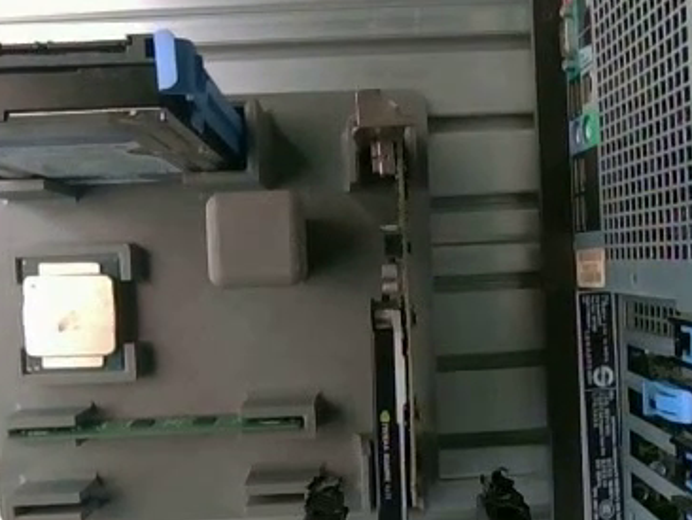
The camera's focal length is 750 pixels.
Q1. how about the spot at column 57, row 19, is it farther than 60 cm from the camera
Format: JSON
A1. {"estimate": false}

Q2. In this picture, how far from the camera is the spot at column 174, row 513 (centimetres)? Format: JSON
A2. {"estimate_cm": 36.7}

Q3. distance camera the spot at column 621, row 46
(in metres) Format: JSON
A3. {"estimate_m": 0.288}

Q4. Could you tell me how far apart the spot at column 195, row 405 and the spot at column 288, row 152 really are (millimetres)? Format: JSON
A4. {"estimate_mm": 133}

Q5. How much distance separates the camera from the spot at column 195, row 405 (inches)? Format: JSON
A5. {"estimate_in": 14.5}

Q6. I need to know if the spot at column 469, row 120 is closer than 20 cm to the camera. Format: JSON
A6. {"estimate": false}

